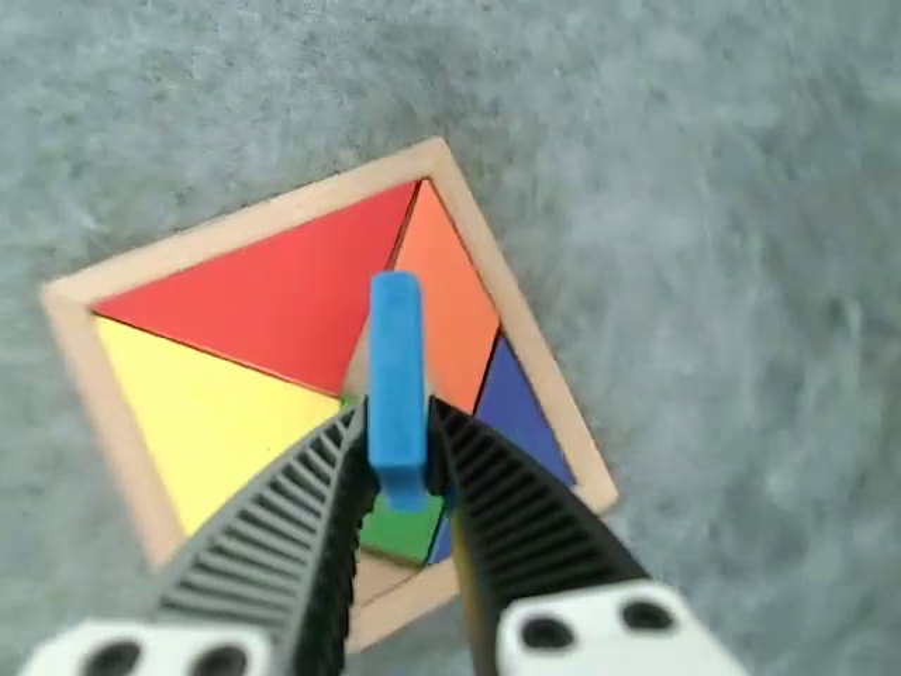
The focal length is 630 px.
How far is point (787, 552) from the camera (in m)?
0.201
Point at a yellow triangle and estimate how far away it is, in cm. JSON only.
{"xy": [217, 418], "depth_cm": 16.8}
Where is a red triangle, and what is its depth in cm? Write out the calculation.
Location: (276, 306)
Endpoints: (253, 243), (308, 387)
Size in the image = √((308 − 253)² + (387 − 243)²) = 154 px
Actual size ≈ 4.3 cm
Depth = focal length × actual size ÷ size in the image = 630 × 4.3 ÷ 154 = 17.6 cm
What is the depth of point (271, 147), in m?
0.194
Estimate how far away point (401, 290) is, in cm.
10.8
